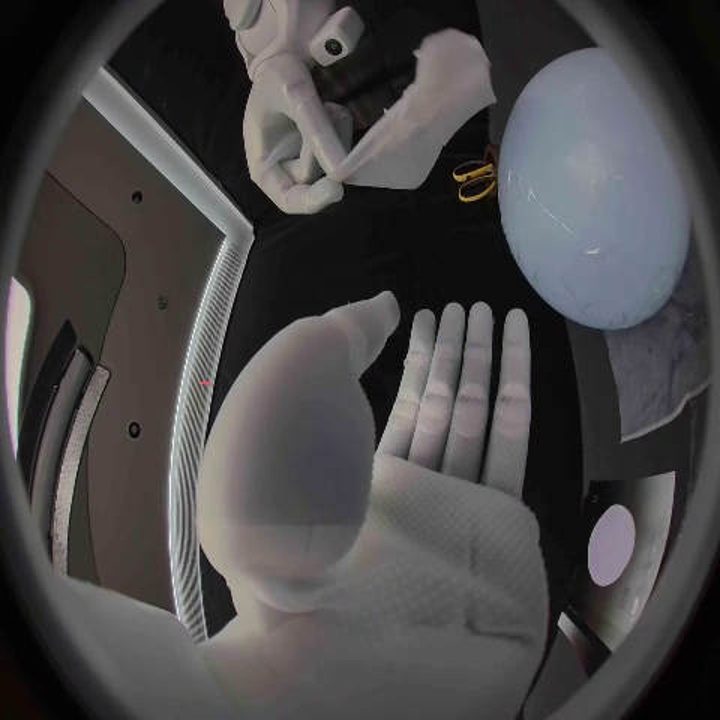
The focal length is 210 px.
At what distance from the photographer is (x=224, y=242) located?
43.37 inches

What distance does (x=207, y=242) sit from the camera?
3.294 feet

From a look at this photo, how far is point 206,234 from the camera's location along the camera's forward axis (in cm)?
98.7

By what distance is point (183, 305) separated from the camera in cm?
91.8
